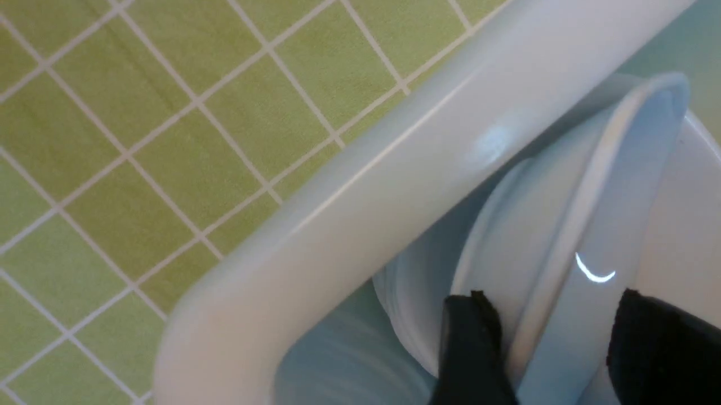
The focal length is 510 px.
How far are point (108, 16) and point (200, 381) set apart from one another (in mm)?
174

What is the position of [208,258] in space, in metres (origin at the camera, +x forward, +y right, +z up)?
(0.235, -0.071, -0.023)

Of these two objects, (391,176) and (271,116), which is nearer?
(391,176)

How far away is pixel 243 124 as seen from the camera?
22.5 centimetres

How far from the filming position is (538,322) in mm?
101

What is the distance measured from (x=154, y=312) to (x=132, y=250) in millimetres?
31

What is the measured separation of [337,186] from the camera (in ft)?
0.303

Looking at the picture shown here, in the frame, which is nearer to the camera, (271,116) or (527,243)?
(527,243)

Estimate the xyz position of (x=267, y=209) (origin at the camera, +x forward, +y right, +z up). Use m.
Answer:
(0.234, -0.044, 0.000)

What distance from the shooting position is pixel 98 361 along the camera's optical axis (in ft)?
0.782

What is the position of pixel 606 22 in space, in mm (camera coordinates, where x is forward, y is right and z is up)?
(91, 44, 33)

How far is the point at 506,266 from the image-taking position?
0.114m

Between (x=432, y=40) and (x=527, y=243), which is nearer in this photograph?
(x=527, y=243)

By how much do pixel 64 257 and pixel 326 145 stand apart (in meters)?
0.126

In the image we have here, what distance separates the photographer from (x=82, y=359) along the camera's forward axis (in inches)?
9.33

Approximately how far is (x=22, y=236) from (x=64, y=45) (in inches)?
3.31

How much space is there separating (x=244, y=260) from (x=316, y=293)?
0.015 m

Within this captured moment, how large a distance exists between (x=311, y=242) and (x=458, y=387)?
3.5cm

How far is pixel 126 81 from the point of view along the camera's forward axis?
21.4 centimetres

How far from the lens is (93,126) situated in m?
0.216

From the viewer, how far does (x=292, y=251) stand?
0.093m
